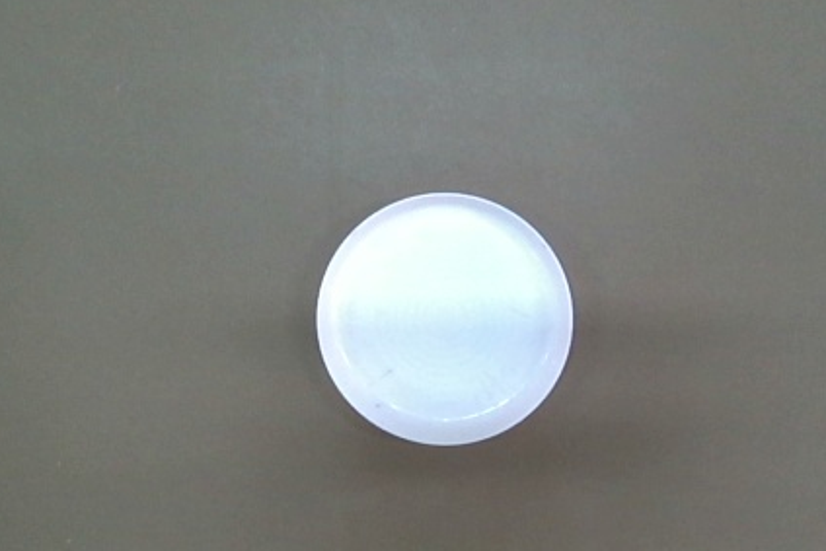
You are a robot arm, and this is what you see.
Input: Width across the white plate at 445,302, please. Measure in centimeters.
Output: 18.3 centimeters, roughly.
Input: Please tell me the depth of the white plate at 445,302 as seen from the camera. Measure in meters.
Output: Depth: 0.548 meters.
